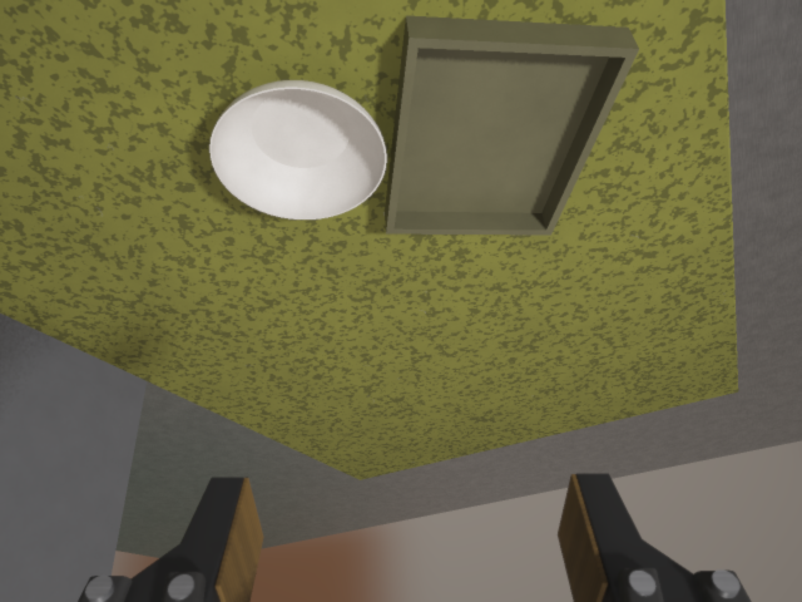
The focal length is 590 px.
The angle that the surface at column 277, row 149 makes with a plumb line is 90 deg.
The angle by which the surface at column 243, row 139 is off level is 37 deg.
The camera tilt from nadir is 56 deg.
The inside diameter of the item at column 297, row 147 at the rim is 9.9 centimetres.
